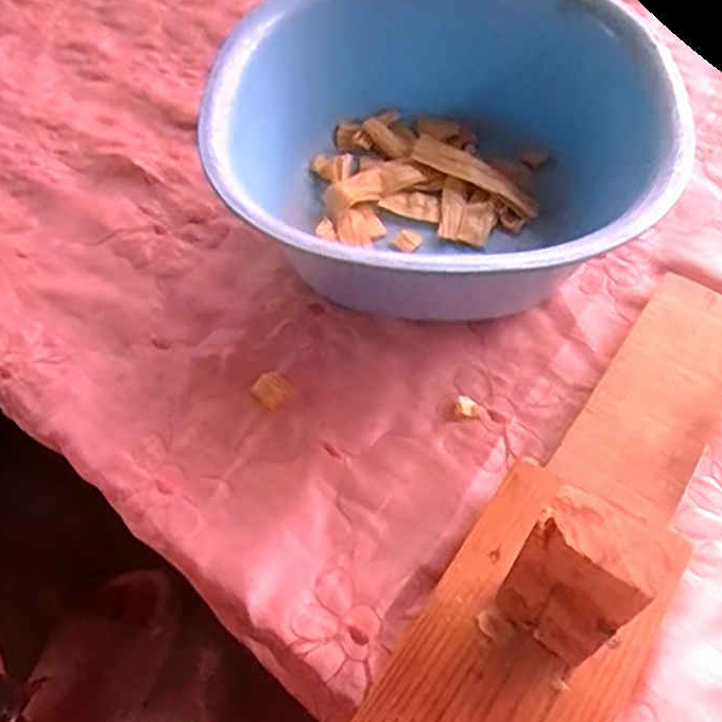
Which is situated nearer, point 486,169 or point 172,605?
point 486,169

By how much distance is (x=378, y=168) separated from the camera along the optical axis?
47.7 cm

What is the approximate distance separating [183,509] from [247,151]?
0.224m

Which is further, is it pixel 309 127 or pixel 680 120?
pixel 309 127

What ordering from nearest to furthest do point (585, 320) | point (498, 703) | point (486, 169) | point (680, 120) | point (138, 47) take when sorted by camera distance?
point (498, 703), point (680, 120), point (585, 320), point (486, 169), point (138, 47)

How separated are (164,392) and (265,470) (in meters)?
0.086

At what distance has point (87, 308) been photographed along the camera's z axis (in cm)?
44.3

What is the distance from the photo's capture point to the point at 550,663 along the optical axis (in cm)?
28.7

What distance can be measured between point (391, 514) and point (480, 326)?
0.431 ft

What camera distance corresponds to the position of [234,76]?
0.411m

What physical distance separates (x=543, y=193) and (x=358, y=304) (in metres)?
0.158

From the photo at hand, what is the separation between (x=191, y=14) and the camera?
0.635 meters

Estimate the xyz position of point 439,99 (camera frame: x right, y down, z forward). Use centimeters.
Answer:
(5.8, -19.4, 50.0)

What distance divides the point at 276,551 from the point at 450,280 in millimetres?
189

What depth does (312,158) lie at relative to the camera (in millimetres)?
486

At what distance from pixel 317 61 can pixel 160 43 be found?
9.28 inches

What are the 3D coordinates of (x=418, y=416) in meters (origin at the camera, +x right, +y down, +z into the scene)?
(0.033, 0.032, 0.393)

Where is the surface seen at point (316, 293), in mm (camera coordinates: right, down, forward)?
(-29, -44, 442)

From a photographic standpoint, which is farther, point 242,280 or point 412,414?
point 242,280

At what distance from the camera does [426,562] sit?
34.1 cm

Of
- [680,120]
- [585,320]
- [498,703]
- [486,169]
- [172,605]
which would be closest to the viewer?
[498,703]

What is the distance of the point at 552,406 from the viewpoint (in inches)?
15.44

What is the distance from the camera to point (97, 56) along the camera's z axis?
592 mm
